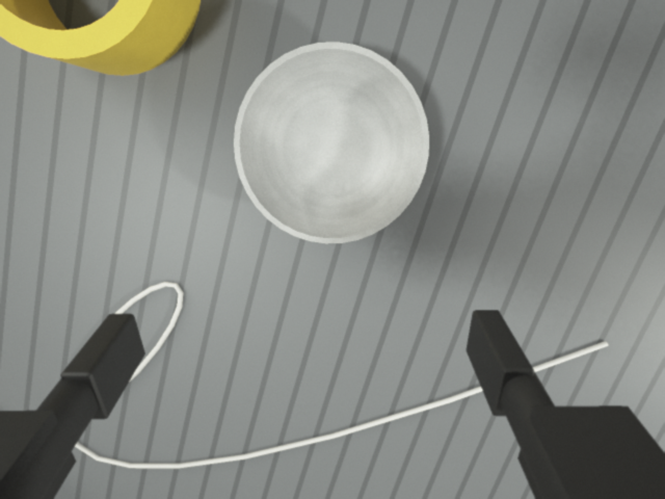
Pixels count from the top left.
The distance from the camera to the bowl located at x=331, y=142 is 0.236 m.
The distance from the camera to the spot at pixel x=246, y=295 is 0.265 m.
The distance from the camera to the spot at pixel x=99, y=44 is 0.186 m.
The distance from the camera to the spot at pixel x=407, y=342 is 0.270 m.
